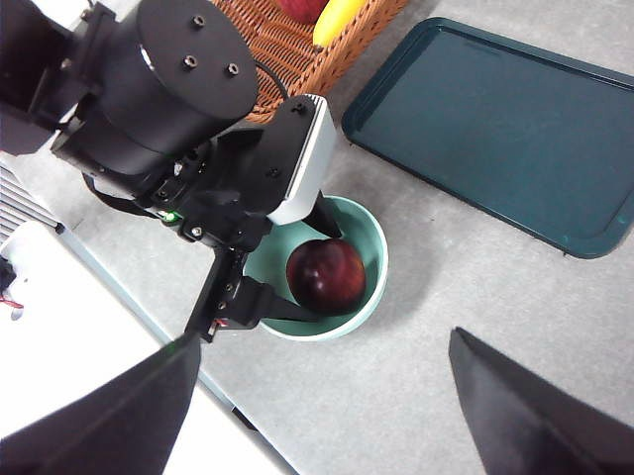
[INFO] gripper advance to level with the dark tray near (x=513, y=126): 29.5 centimeters
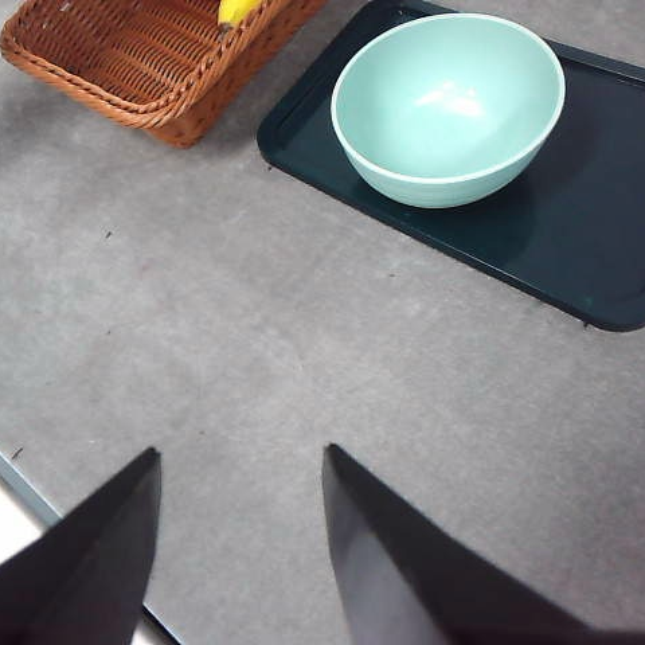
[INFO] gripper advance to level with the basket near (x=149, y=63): 41.7 centimeters
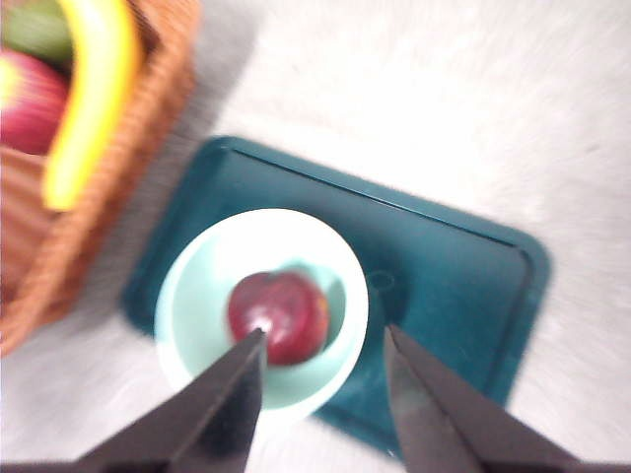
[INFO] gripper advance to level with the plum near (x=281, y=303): 11.2 centimeters
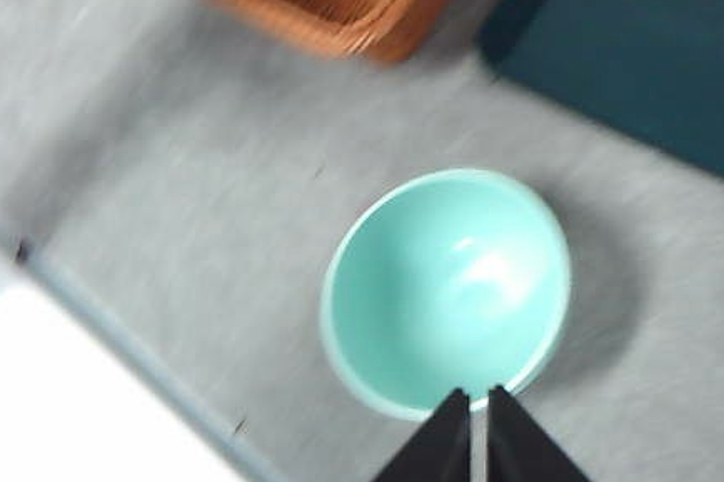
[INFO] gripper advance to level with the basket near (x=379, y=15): 32.8 centimeters
